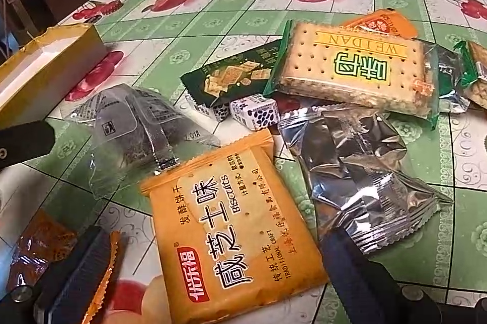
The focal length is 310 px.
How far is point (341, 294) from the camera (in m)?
0.086
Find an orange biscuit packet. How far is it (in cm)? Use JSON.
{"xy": [235, 243], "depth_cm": 13.3}
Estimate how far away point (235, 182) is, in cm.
15.5
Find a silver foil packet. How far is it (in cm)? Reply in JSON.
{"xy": [350, 152], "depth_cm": 14.2}
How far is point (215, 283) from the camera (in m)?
0.123
